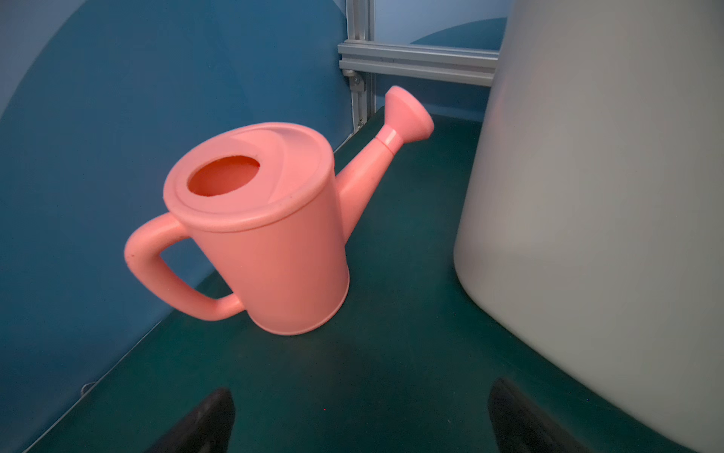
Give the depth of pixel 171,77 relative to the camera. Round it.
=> Approx. 21 centimetres
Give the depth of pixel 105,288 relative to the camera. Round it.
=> Approx. 21 centimetres
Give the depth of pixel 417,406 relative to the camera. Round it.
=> Approx. 17 centimetres
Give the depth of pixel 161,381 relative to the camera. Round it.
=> Approx. 18 centimetres
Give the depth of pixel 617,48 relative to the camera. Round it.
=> Approx. 7 centimetres
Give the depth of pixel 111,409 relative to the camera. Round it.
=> Approx. 17 centimetres
